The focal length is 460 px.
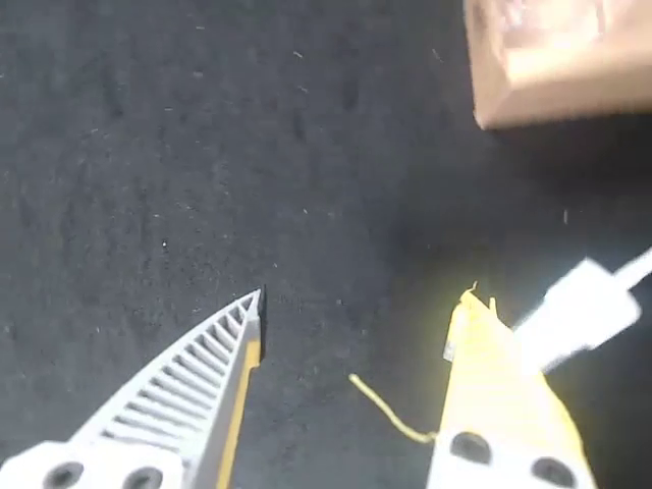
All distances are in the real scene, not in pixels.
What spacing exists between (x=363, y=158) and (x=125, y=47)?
11.9 cm

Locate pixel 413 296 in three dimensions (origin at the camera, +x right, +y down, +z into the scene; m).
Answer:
(0.038, 0.022, 0.177)

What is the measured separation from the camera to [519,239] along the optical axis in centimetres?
16.9

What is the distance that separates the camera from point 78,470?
7.1 cm

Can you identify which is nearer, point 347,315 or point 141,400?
point 141,400

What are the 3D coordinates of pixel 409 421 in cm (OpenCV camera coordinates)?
(3.6, 6.9, 17.6)

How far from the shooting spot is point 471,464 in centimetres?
7.4

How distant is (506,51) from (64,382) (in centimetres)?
21.7

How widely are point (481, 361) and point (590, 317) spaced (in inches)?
3.28

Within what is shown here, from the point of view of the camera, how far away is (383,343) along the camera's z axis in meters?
0.179

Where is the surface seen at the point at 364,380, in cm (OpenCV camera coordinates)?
(1.9, 5.5, 18.0)

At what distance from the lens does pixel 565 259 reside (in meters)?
0.165

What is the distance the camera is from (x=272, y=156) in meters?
0.190

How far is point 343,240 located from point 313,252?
0.043ft

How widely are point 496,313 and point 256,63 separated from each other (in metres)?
0.137

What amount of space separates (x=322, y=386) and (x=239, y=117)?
0.377 ft

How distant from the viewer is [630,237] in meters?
0.161

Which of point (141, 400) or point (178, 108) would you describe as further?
point (178, 108)

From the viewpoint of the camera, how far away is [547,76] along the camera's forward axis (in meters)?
0.120

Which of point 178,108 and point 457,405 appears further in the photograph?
point 178,108

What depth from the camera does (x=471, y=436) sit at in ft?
0.260
